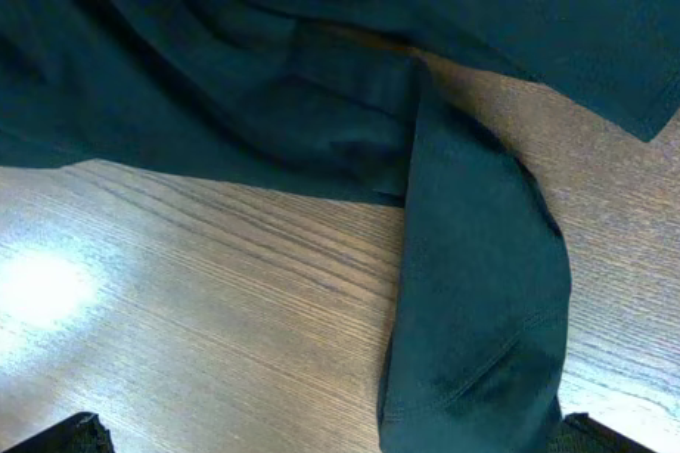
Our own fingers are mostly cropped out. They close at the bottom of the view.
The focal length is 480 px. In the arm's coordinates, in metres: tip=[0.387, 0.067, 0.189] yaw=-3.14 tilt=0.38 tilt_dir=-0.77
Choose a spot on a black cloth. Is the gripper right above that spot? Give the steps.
Black cloth: at (210, 89)
Going straight down, the gripper lands at: (418, 276)
Error right in the picture ~ -0.126 m
Error up in the picture ~ 0.104 m
Picture right, in the arm's axes = (cos(yaw), sin(yaw)) = (cos(-3.14), sin(-3.14)) = (-1.000, -0.002)
Picture up, in the arm's axes = (-sin(yaw), cos(yaw)) = (0.002, -1.000)
Move = error right * picture right + error up * picture up = -0.126 * (-1.000, -0.002) + 0.104 * (0.002, -1.000) = (0.126, -0.104) m
Goal = tip + move = (0.387, 0.067) + (0.126, -0.104) = (0.513, -0.037) m
Length of the move = sqrt(0.126**2 + (-0.104)**2) = 0.163 m
Lined up (within 0.02 m)? 0.163 >= 0.02, so no
